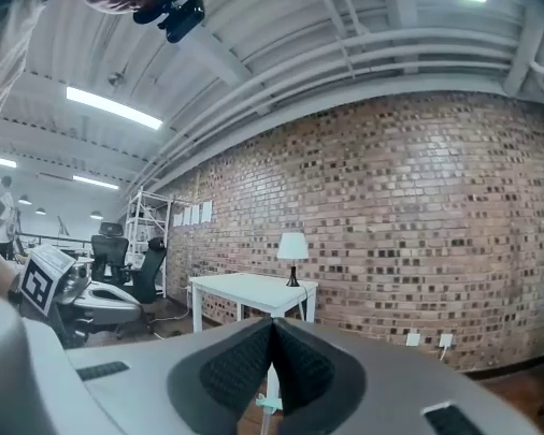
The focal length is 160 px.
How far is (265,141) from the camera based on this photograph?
5.665 feet

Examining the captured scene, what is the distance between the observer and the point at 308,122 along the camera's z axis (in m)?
1.47

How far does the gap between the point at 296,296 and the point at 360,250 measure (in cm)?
57.2

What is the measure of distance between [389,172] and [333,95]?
977mm

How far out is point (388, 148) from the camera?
1.04 metres

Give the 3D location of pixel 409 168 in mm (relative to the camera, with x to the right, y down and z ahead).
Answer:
(968, -375, 936)

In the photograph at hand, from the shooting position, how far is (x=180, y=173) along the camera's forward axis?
2.75 m

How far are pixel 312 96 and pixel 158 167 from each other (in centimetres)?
284.8

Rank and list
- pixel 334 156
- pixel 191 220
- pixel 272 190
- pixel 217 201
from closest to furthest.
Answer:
pixel 334 156, pixel 272 190, pixel 217 201, pixel 191 220

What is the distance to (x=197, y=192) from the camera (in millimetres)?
2267

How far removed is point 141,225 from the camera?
271.6cm

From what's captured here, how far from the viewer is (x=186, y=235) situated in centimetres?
223.0

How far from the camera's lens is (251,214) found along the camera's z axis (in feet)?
5.32

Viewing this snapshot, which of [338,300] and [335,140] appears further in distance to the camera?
[335,140]

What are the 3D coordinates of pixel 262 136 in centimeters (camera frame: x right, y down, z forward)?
(-10.3, -91.6, 175.7)

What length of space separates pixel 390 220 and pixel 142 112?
2.44 m

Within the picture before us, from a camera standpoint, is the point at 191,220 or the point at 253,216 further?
the point at 191,220

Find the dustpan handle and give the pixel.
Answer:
[266,418]
